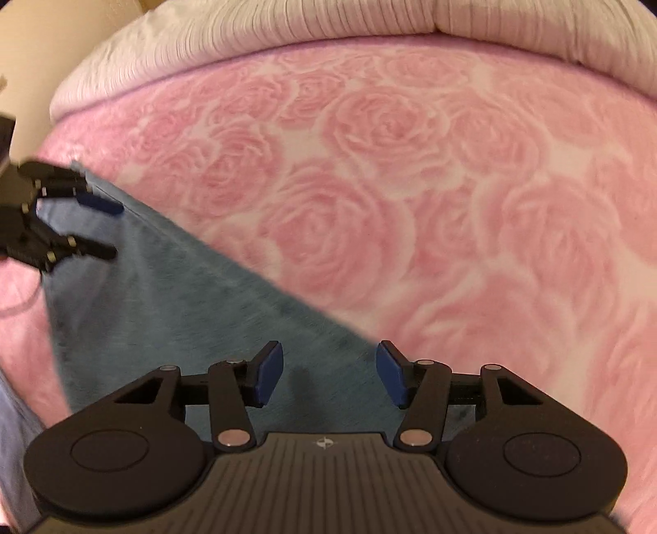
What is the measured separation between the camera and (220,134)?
281mm

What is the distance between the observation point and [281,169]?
23.9cm

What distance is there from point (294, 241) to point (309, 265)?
0.022 metres

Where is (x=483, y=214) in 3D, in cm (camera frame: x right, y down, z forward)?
(10.6, -4.2, 18.4)

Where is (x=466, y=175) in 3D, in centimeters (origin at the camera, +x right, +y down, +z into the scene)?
(10.3, -7.4, 19.8)

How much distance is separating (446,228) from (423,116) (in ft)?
0.371

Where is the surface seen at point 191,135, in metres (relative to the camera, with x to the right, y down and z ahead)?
(-0.154, -0.162, 0.298)

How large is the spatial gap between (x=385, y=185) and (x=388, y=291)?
0.079m

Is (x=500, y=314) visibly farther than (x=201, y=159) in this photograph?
No

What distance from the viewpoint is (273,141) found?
0.836ft

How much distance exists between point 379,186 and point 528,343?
0.478 feet

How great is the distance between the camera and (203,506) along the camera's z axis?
3.7cm

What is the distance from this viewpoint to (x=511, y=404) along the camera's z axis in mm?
69

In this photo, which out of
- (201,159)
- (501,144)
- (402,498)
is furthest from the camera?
(201,159)

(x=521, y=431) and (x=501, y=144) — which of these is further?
(x=501, y=144)

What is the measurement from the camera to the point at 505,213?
180mm

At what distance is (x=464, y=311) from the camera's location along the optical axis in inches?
6.56

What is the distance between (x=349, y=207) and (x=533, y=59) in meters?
0.316

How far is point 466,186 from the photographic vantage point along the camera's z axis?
19.4cm

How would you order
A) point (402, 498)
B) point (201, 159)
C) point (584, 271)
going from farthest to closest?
point (201, 159) → point (584, 271) → point (402, 498)

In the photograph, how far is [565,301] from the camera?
148mm

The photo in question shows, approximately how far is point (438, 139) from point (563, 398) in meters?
0.208

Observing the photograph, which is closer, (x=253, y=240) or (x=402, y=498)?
(x=402, y=498)
